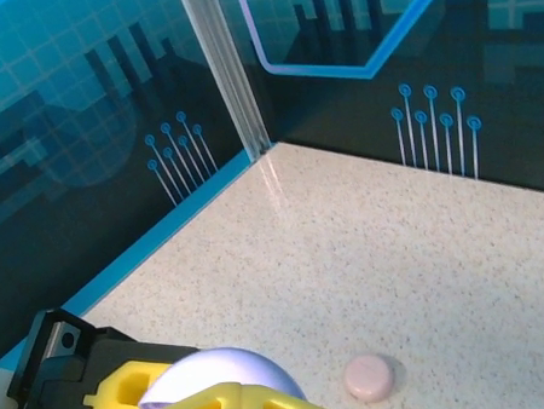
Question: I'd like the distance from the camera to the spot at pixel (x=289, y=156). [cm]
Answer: 86.9 cm

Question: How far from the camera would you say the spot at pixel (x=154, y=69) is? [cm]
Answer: 78.7 cm

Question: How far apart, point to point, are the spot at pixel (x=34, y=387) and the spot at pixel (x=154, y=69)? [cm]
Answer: 71.0 cm

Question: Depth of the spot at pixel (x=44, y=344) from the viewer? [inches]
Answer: 6.6 in

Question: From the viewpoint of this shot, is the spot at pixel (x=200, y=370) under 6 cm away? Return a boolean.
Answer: false

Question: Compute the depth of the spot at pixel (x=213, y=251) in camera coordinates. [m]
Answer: 0.727 m

